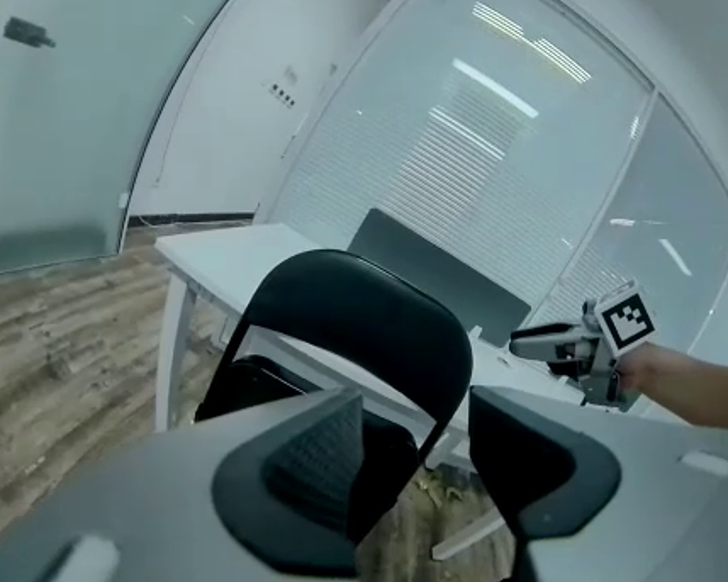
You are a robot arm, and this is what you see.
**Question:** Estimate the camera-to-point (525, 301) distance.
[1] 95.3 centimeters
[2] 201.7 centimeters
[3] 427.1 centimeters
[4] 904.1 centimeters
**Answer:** [1]

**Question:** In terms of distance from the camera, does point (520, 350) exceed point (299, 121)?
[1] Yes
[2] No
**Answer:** [2]

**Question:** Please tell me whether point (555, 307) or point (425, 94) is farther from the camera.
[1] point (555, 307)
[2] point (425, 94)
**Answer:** [1]

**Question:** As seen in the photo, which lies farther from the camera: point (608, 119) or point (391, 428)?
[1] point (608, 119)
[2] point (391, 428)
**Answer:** [1]

